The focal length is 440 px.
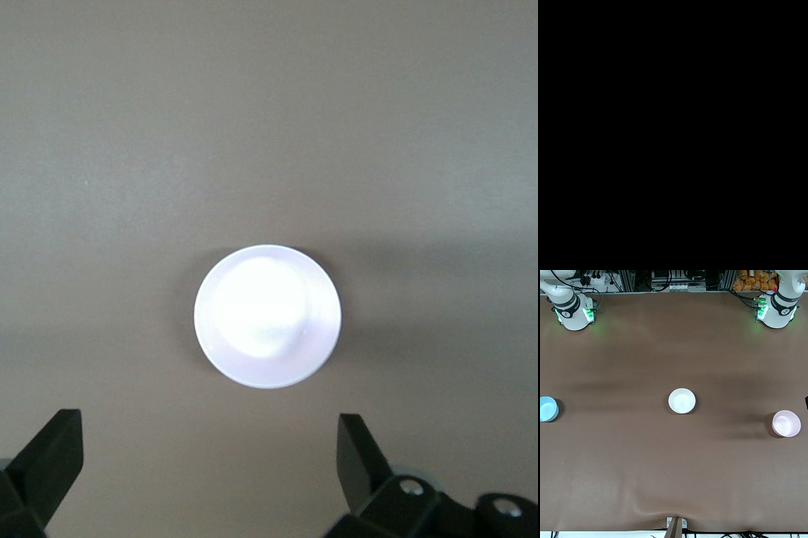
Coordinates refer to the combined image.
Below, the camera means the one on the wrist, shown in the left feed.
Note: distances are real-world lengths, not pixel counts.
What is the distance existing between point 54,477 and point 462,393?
383mm

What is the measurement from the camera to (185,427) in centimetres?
40.7

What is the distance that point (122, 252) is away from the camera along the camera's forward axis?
0.388m

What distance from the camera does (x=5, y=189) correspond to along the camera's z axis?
0.377m

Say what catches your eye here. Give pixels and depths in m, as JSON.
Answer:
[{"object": "pink bowl", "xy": [266, 316], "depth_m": 0.391}]

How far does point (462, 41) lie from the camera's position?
1.254 feet

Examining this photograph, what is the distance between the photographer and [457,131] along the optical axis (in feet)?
1.280

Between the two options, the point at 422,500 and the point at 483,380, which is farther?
the point at 483,380

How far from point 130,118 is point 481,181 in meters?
0.314

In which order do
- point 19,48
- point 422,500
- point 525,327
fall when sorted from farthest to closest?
point 525,327
point 19,48
point 422,500

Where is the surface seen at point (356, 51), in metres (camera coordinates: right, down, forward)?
(0.075, -0.187, 0.379)

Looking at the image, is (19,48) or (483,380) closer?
(19,48)

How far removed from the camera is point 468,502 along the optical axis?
42.4 cm

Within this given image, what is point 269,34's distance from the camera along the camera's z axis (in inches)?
14.73

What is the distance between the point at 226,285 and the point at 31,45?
0.887 ft

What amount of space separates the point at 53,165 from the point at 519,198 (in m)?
0.416

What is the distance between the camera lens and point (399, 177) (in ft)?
1.286

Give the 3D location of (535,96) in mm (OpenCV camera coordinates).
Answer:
(228, -148, 390)
